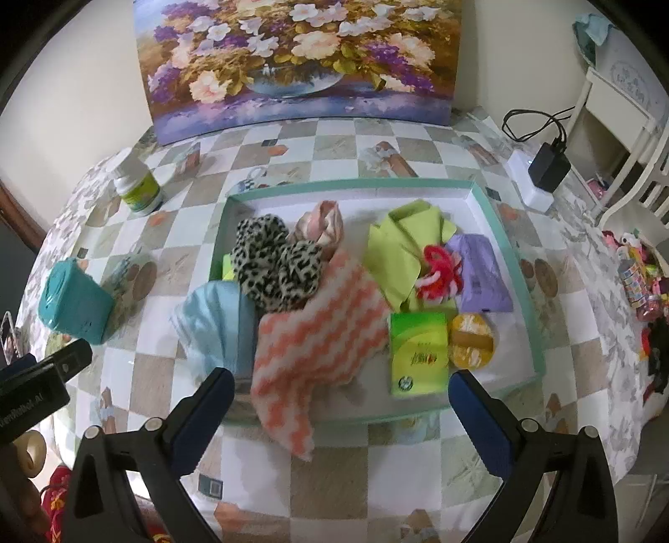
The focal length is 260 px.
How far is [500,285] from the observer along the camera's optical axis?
21.7 cm

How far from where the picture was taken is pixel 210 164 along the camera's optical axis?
0.34 m

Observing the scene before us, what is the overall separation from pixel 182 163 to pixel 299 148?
215mm

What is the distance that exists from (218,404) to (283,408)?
2.93 inches

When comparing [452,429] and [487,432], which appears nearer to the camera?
[487,432]

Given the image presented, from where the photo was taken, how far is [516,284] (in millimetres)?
210

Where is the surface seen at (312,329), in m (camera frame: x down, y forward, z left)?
(0.022, 0.160, 0.017)

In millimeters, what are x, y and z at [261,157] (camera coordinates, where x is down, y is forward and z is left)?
(-204, 330, 116)

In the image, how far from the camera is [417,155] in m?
0.32

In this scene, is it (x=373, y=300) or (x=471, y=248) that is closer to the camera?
(x=373, y=300)

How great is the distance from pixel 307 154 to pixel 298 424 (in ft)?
1.10

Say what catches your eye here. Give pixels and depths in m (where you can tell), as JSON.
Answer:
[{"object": "charger", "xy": [548, 167]}, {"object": "lilac pouch", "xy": [481, 272], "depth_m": 0.217}, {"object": "light blue cloth", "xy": [218, 322], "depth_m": 0.179}, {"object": "lime cloth", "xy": [402, 247], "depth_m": 0.220}, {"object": "red-and-white scrunchie", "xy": [437, 272], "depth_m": 0.206}, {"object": "pink-and-white striped cloth", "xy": [318, 334], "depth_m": 0.163}]

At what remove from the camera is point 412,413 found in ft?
0.55

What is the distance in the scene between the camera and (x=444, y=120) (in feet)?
1.21

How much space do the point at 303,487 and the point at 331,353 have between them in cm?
11.9

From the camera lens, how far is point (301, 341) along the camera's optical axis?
0.512 ft

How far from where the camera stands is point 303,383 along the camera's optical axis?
0.17 m

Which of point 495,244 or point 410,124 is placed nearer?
point 495,244
